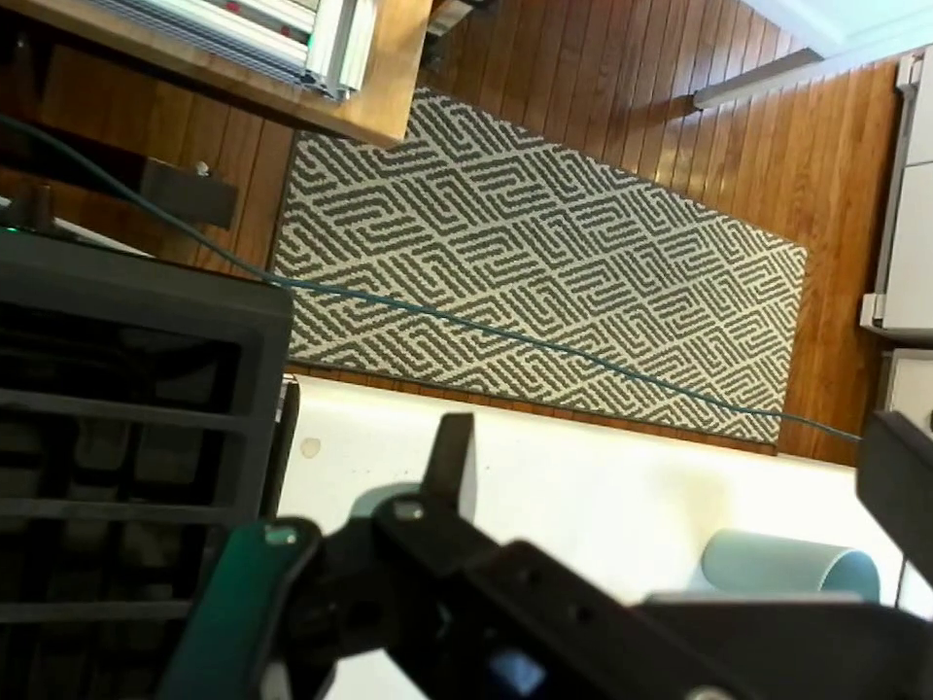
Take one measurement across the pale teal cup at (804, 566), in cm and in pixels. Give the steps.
Physical span ≈ 14.1 cm
Edge pixels: (700, 562), (877, 569)
Span in the image = √((877 − 700)² + (569 − 562)²) = 177 px
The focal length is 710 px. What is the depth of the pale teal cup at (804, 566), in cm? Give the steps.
Depth = focal length × physical span / span in the image = 710 × 14.1 / 177 = 56.6 cm
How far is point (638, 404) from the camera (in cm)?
195.7
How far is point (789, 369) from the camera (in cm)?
233.8
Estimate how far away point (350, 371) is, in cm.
149.1
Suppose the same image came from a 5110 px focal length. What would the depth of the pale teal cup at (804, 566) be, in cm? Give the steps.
Depth = focal length × physical span / span in the image = 5110 × 14.1 / 177 = 407.1 cm
